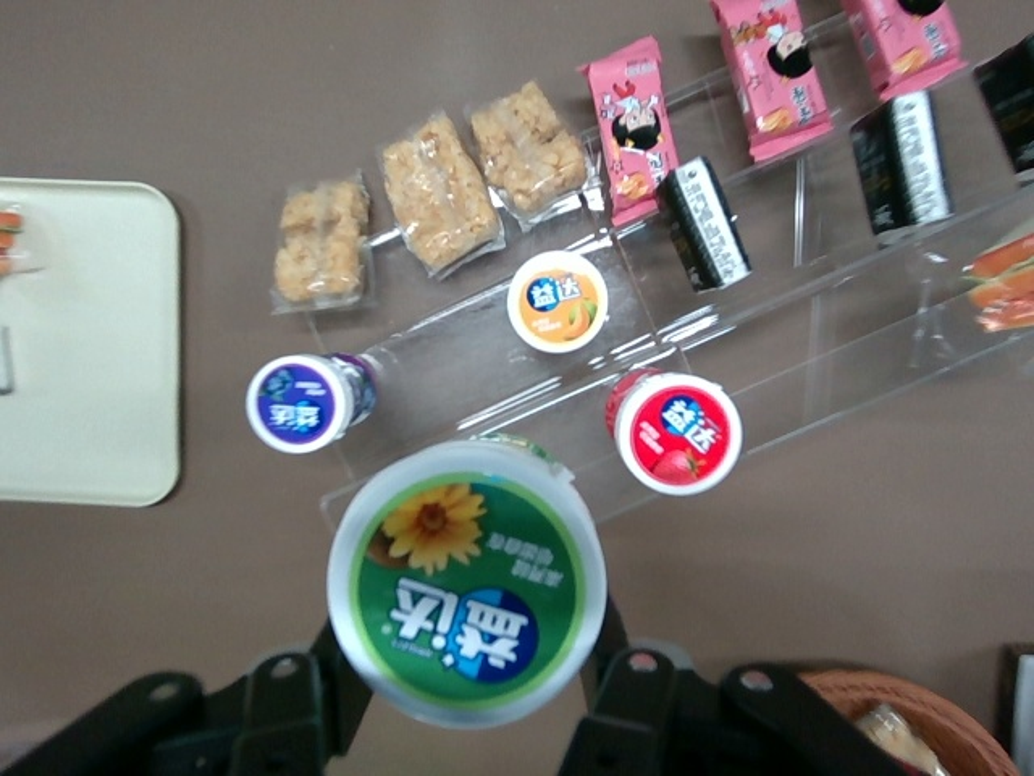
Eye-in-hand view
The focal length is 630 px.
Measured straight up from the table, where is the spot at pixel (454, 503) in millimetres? Its height is 395 mm.
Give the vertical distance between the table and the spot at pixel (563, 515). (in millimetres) It's 396 mm up.
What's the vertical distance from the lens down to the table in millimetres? It's 509 mm up.
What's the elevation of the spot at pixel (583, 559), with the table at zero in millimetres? Its height is 397 mm.
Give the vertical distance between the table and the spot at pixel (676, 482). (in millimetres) It's 233 mm up.
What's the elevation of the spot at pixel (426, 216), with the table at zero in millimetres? Its height is 39 mm.
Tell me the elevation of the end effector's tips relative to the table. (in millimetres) The drop is 359 mm.
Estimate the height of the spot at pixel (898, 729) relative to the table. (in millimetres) It's 27 mm up.
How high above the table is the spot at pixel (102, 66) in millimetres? Its height is 0 mm.
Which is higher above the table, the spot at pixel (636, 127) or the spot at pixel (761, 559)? The spot at pixel (636, 127) is higher.
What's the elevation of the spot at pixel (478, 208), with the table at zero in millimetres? Its height is 59 mm.
